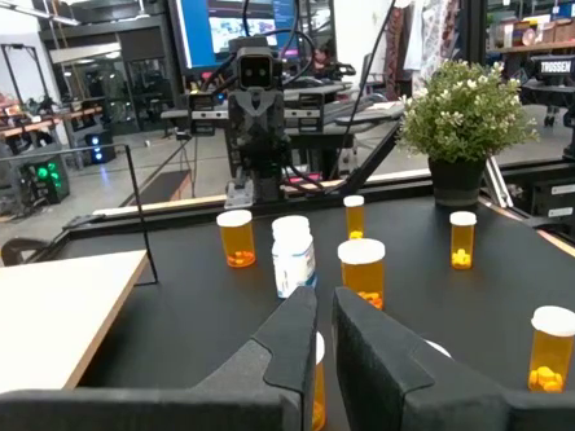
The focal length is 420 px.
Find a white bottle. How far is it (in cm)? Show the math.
Pixel: (294, 254)
Endpoints: (274, 258), (314, 253)
Span in the image = √((314 - 274)² + (258 - 253)²) = 40 px
Actual span ≈ 4.3 cm
Distance = focal length · actual span / span in the image = 420 · 4.3 / 40 = 45.1 cm
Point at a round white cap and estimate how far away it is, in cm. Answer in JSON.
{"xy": [556, 321], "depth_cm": 27.7}
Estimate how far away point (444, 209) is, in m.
0.672
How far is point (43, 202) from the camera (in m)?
4.476
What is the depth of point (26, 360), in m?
0.337
